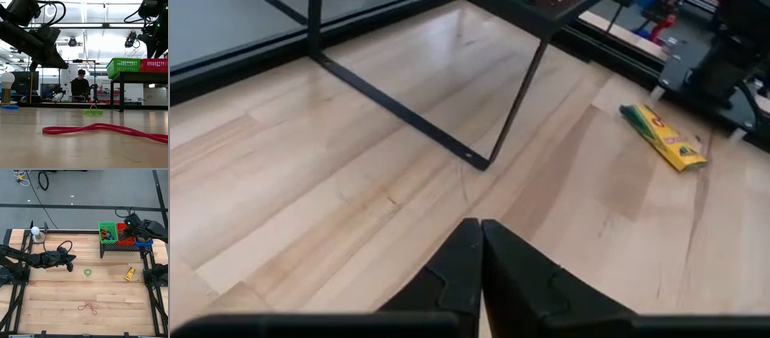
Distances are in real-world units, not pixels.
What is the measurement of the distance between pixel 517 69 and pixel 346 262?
0.327 metres

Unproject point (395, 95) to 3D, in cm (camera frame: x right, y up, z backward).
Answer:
(-7.2, 7.1, -37.5)

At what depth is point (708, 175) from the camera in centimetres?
43.1

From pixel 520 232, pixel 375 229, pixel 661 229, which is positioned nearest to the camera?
pixel 375 229

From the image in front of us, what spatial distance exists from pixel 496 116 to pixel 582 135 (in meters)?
0.095

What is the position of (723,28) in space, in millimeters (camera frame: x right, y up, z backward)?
(301, 167, -484)

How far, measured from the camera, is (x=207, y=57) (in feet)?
1.004

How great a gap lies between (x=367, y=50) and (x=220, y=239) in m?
0.259

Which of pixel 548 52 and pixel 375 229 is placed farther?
pixel 548 52

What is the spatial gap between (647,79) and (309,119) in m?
0.437

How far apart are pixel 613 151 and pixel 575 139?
4.3 centimetres

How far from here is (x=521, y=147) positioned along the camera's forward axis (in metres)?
0.373

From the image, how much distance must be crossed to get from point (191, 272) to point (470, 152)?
21.9 cm

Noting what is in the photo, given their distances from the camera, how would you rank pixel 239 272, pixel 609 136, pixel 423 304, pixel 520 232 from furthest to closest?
pixel 609 136 > pixel 520 232 > pixel 239 272 > pixel 423 304

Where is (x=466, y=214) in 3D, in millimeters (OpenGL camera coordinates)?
(-3, -34, -296)

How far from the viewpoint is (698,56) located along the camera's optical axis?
595 millimetres

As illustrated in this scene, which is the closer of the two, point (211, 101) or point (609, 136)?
point (211, 101)

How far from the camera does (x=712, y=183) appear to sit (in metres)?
0.423

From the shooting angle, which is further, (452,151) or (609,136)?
(609,136)

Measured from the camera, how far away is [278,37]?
35.3 cm

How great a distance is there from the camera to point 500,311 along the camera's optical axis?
0.264ft

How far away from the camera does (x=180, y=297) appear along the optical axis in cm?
19.7

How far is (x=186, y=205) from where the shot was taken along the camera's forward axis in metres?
0.233
